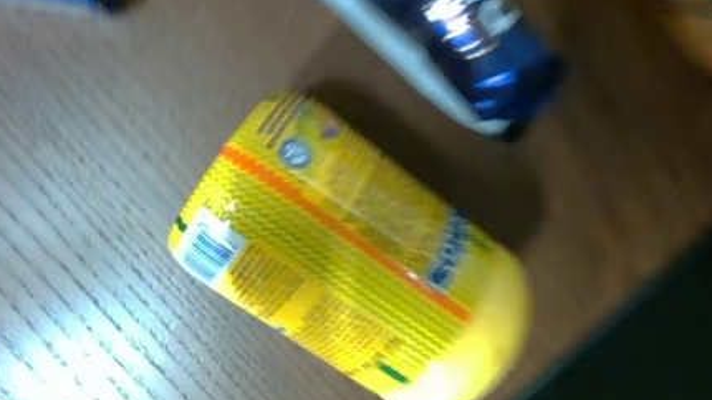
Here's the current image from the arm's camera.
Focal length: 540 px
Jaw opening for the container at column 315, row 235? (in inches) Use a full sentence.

Side to side, the width of the container at column 315, row 235 is about 2.1 in.

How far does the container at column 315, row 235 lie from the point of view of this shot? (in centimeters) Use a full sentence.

The distance between the lens and the container at column 315, row 235 is 12.9 cm.

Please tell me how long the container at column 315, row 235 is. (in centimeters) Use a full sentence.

The estimated length of the container at column 315, row 235 is 9.2 cm.

